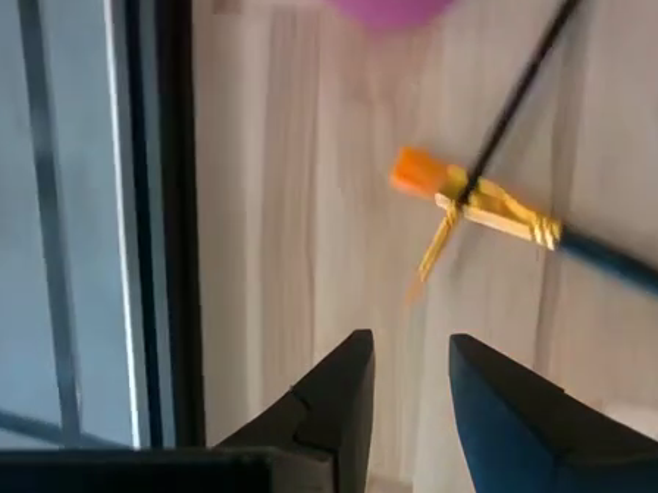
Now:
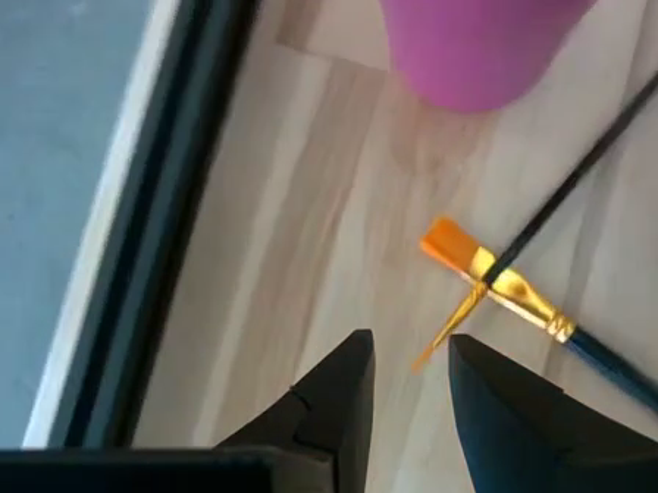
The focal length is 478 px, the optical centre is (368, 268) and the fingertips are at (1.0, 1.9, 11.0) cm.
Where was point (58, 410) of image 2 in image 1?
[137, 400]
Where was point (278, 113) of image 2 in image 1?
[234, 83]
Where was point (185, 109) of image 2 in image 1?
[149, 110]
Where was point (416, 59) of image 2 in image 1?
out of view
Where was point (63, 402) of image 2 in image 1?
[139, 393]
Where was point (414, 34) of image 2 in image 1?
out of view
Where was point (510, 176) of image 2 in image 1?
[468, 81]
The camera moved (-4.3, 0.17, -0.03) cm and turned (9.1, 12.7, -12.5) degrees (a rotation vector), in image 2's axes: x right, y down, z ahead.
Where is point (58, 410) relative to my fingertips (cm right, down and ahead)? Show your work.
Same point in image 1: (137, 400)
Lens distortion: small
With the camera's turn undone = (137, 400) rotated by (-9.1, -12.7, 12.5) degrees = (-70, 435)
Shift in x = -70 - 58 = -128 px
Pixels from centre = -70 - 368 = -438 px
Depth = (focal length · move right - pixels from centre · move ahead) / shift = (478 · (-4.3) - (-438) · (-0.03)) / (-128) = (-2055.4 - 13.14) / (-128) = -2068.54 / (-128) = 16.2 cm
Right of the camera ≈ -10.7 cm
Down from the camera ≈ 4.9 cm
From the fingertips = (right, down, depth) - fingertips = (-10.7, 4.9, 16.2) - (1.0, 1.9, 11.0) = (-11.7, 3.0, 5.2) cm
Between the fingers? no
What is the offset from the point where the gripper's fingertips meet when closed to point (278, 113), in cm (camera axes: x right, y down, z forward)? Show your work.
Same point in image 1: (234, 83)
Lens distortion: small
With the camera's turn undone = (234, 83) rotated by (-9.1, -12.7, 12.5) degrees = (160, 118)
Shift in x = 160 - 278 = -118 px
Pixels from centre = 160 - 368 = -208 px
Depth = (focal length · move right - pixels from centre · move ahead) / shift = (478 · (-4.3) - (-208) · (-0.03)) / (-118) = (-2055.4 - 6.24) / (-118) = -2061.64 / (-118) = 17.5 cm
Right of the camera = (x - centre x) · depth / focal length = (278 - 368) · 17.5 / 478 = -3.3 cm
Down from the camera = (y - centre y) · depth / focal length = (113 - 268) · 17.5 / 478 = -5.7 cm
From the fingertips = (right, down, depth) - fingertips = (-3.3, -5.7, 17.5) - (1.0, 1.9, 11.0) = (-4.3, -7.6, 6.5) cm
Between the fingers? no
